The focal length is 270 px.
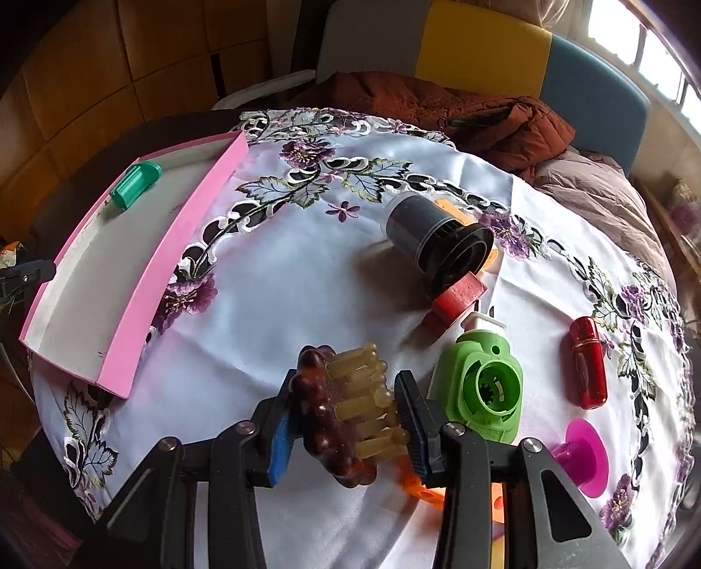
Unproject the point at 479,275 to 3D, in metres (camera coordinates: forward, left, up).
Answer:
(0.188, -0.099, 0.023)

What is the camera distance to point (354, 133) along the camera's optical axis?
302 millimetres

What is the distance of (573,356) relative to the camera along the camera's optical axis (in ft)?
0.510

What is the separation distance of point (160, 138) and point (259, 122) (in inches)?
11.04

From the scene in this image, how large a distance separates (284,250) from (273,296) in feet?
0.130

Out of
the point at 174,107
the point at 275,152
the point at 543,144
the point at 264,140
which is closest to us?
the point at 275,152

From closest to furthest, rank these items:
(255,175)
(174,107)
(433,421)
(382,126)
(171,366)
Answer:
(433,421), (171,366), (255,175), (382,126), (174,107)

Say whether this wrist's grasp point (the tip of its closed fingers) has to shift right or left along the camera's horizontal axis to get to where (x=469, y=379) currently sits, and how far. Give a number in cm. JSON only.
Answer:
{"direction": "right", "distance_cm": 5.4}

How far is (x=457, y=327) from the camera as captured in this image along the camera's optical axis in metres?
0.165

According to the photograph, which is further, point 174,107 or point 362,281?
point 174,107

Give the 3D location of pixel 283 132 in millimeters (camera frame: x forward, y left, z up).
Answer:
(301, 87, 234)

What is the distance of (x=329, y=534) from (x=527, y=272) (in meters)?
0.238

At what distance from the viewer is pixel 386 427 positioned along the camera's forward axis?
0.088m

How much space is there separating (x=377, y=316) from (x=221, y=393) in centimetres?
10.3

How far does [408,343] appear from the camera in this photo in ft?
0.515

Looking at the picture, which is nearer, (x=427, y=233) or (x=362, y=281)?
(x=427, y=233)

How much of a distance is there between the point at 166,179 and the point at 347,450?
35.8 centimetres

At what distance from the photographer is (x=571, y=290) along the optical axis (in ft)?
0.614

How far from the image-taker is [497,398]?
11.3cm

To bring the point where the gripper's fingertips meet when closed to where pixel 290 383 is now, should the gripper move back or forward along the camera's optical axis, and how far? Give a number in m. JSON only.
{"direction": "back", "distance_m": 0.034}

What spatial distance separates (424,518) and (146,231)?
1.044 feet

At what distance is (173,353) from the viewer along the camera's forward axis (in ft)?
0.469

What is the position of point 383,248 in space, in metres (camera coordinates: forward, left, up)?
(0.194, -0.025, 0.042)

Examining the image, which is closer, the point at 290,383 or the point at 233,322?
the point at 290,383

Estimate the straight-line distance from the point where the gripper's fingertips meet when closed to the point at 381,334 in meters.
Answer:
0.041

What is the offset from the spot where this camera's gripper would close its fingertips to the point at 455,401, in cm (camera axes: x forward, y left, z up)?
(-2.1, -4.7, -0.6)

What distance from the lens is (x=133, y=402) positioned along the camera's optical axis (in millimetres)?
123
